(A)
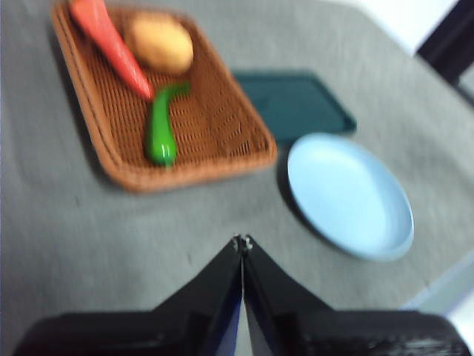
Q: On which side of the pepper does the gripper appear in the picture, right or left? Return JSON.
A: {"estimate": "right"}
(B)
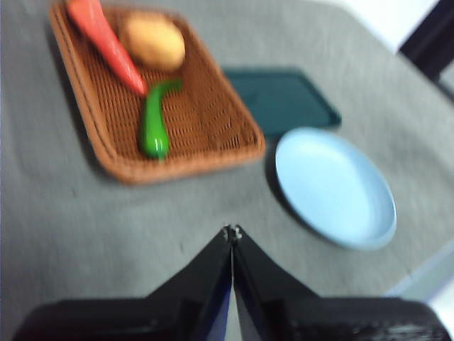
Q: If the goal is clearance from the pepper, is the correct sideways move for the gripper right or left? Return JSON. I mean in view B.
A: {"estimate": "right"}
